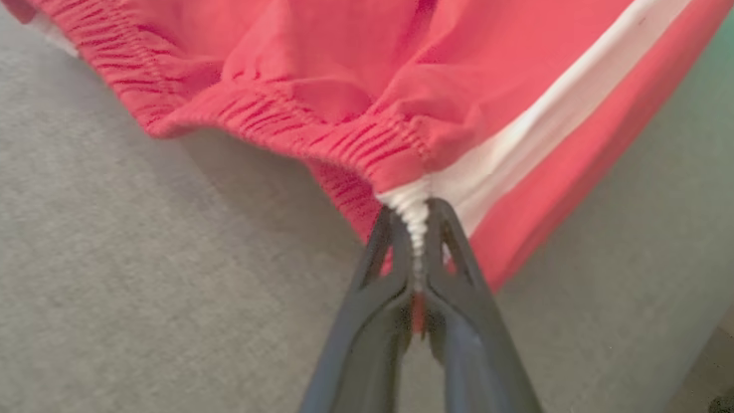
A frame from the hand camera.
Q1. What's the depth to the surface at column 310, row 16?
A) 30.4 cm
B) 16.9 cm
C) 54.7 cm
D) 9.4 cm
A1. B

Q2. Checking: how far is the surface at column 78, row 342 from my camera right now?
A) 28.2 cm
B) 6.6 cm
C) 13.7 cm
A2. C

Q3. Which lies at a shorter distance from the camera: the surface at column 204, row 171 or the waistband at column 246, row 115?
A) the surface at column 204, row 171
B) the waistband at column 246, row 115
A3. B

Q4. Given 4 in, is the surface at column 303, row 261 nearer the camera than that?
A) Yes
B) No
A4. B

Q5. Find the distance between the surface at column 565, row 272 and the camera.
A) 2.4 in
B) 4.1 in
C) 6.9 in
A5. C

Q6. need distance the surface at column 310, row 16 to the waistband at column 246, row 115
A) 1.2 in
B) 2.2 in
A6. B

